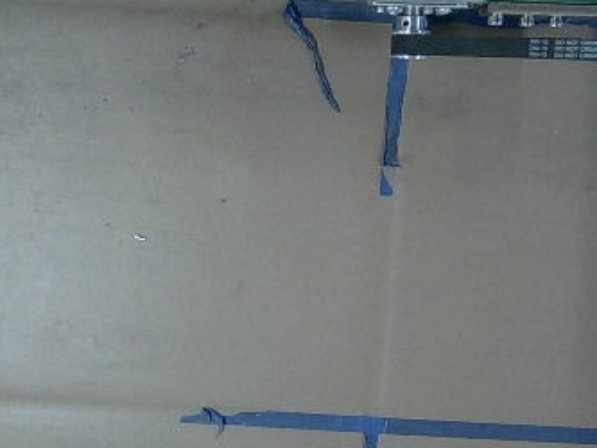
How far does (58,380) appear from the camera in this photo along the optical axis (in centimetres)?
50.1

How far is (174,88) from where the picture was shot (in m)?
0.465

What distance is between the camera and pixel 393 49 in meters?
0.417

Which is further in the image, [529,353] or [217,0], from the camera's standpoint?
[529,353]

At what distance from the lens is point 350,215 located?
1.558 ft

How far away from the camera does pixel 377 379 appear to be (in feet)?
1.616

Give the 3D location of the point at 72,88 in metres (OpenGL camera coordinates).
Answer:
(-0.126, 0.076, -0.468)

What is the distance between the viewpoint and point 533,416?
0.493 meters

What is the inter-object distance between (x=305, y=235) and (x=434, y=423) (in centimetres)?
13.7

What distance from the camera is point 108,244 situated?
19.05 inches

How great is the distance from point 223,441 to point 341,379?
3.16 inches

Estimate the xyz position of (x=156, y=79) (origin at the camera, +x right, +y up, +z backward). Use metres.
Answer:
(-0.079, 0.080, -0.465)

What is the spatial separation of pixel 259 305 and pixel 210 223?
0.056m

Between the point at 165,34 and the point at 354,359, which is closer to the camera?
the point at 165,34

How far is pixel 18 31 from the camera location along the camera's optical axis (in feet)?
1.519

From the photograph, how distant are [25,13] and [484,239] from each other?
28.6cm

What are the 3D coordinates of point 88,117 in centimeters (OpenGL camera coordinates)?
(-11.7, 6.0, -47.0)

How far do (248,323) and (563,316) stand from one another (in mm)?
183

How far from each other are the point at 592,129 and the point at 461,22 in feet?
0.369

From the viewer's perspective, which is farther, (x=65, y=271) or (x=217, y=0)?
(x=65, y=271)

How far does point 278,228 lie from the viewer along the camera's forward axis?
478 millimetres
